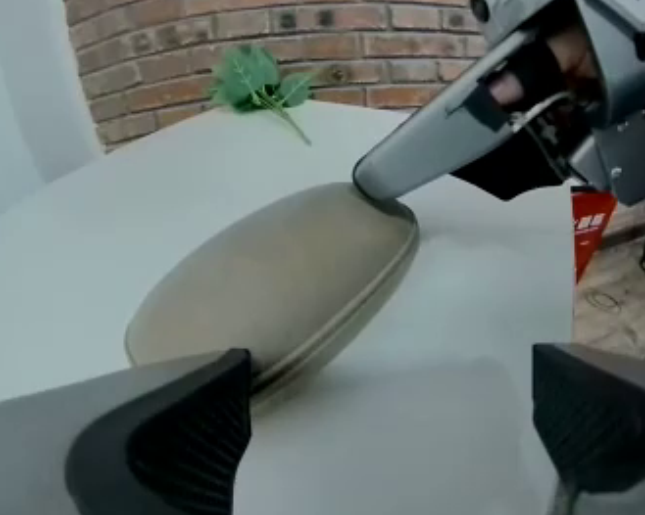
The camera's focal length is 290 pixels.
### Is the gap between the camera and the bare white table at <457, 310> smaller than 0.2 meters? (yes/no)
Yes.

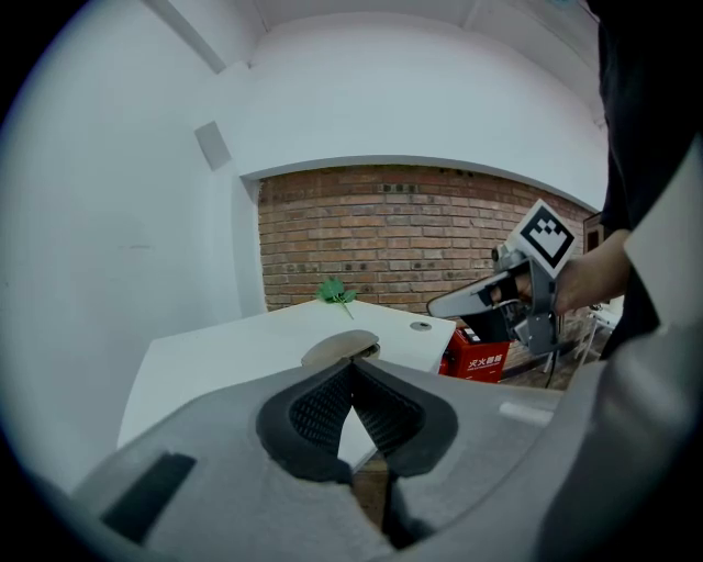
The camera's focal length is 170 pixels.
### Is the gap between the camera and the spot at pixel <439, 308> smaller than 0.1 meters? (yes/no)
No.

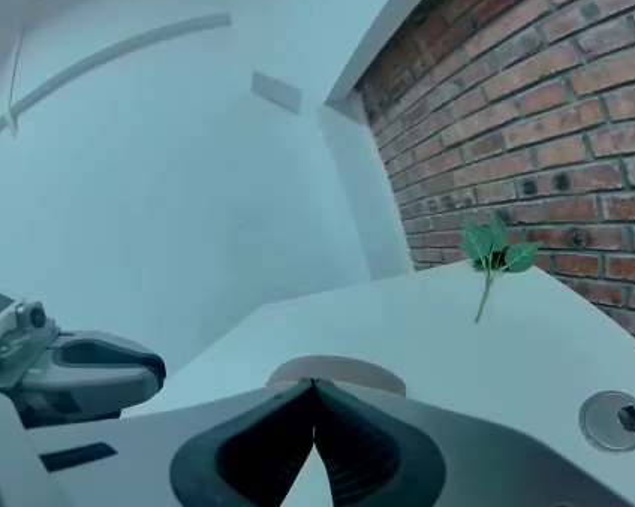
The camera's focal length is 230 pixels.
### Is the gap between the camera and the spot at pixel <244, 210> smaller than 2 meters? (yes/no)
Yes.

